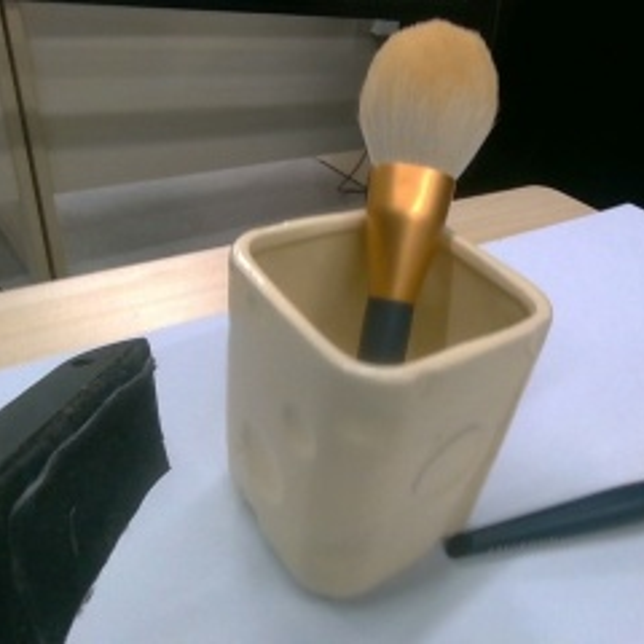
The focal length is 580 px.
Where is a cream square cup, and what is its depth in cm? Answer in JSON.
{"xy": [363, 441], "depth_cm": 15.2}
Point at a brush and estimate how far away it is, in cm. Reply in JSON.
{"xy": [427, 100], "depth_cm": 18.6}
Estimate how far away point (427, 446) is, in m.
0.165
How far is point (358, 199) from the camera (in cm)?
203.4
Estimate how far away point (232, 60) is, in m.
1.392
